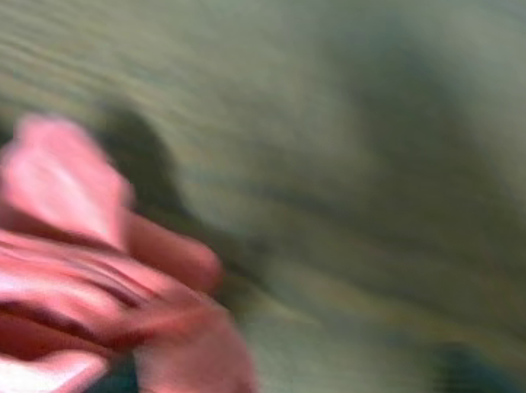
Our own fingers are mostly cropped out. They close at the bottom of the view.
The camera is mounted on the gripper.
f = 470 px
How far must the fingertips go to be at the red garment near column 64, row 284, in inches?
roughly 4.1 in
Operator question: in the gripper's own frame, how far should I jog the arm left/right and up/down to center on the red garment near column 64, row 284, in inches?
left by 3.1 in, down by 0.8 in
